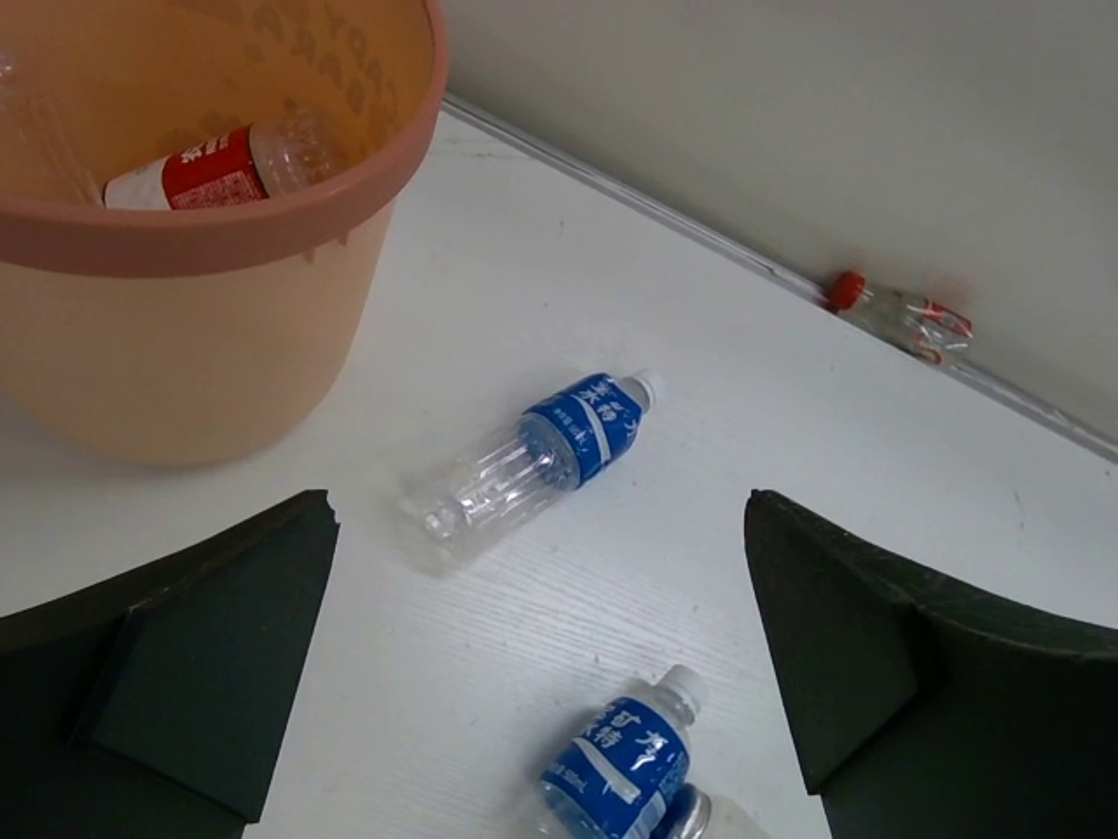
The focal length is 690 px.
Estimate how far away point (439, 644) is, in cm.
42.3
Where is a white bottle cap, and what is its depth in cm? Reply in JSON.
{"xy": [682, 680], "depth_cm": 42.9}
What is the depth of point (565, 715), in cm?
43.3
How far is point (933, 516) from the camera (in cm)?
63.5
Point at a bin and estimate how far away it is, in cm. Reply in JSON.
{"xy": [172, 339], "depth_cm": 27.0}
